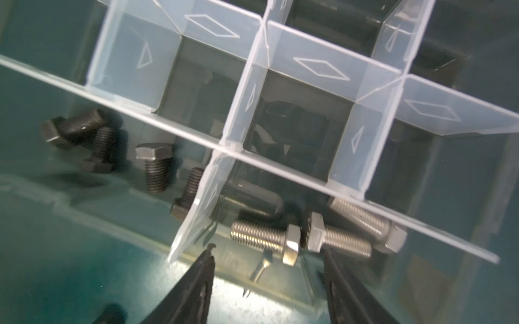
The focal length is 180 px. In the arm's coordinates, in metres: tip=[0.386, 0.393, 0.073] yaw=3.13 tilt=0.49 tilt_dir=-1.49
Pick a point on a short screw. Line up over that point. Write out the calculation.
Short screw: pixel (280, 242)
Going straight down, the gripper lands at: (268, 234)
Offset right in the image ≈ 0.008 m
Offset up in the image ≈ -0.004 m
Image right, in the arm's axes = (cos(yaw), sin(yaw)) = (cos(3.13), sin(3.13)) = (-1.000, 0.012)
Image up, in the arm's axes = (-sin(yaw), cos(yaw)) = (-0.012, -1.000)
Move = offset right × image right + offset up × image up = 0.008 × (-1.000, 0.012) + (-0.004) × (-0.012, -1.000) = (-0.008, 0.004) m
Goal = tip + move = (0.386, 0.393) + (-0.008, 0.004) = (0.378, 0.397) m
Length of the move = √((-0.008)² + 0.004²) = 0.009 m
Lined up before the move (within 0.02 m)? 0.009 < 0.02, so yes
